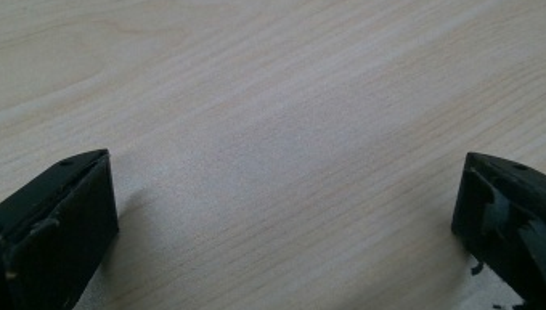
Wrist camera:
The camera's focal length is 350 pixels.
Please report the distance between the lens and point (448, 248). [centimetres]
10.0 centimetres.
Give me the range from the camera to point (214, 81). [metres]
0.119 metres.
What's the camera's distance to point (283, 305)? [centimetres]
9.2 centimetres.
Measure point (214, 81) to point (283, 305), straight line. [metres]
0.074 metres.
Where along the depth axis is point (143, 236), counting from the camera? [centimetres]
9.7 centimetres.
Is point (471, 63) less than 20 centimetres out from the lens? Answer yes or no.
Yes.
